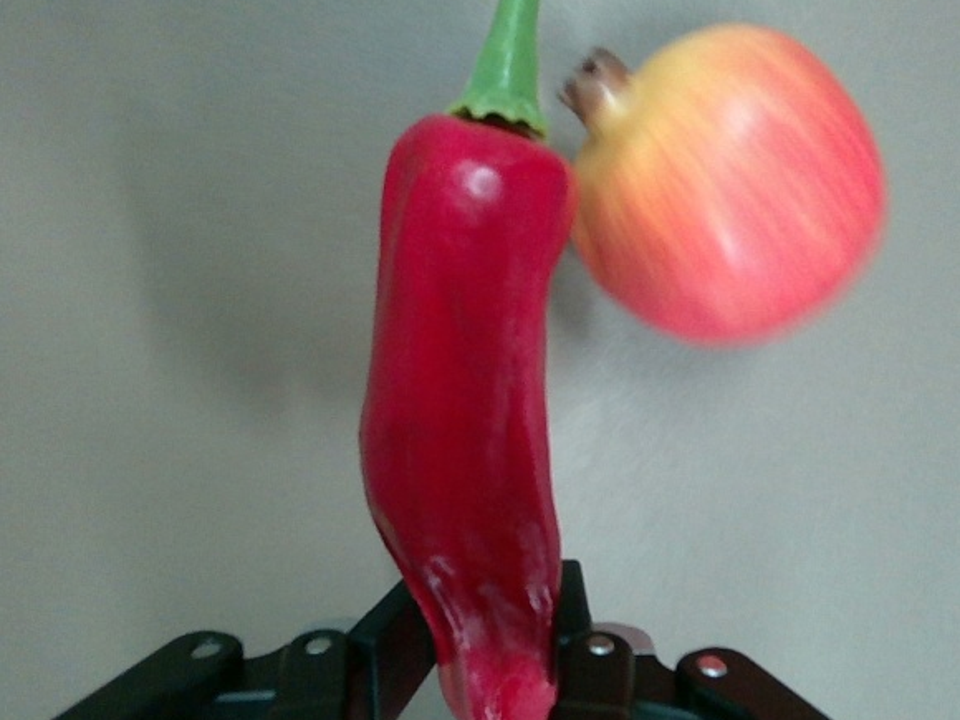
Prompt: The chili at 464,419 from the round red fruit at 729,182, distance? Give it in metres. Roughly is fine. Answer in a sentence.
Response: From the chili at 464,419 to the round red fruit at 729,182 it is 0.08 m.

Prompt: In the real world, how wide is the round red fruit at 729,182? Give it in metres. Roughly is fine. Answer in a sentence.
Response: The physical width of the round red fruit at 729,182 comes out to 0.07 m.

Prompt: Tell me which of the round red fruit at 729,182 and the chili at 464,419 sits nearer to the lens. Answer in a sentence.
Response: Between the round red fruit at 729,182 and the chili at 464,419, the lens is nearest to the chili.

